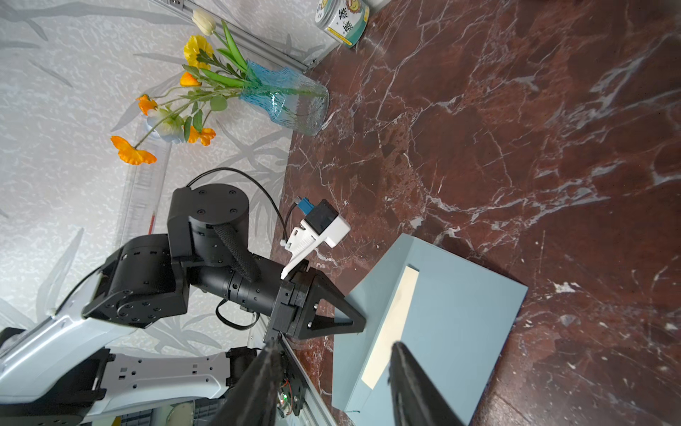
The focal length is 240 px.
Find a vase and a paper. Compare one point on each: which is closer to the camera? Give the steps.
Vase: pixel (292, 96), depth ~ 55.5 cm
Paper: pixel (396, 318), depth ~ 27.2 cm
Depths: 27.2 < 55.5
Answer: paper
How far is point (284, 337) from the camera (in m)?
0.620
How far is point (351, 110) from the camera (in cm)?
50.5
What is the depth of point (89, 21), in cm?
55.3
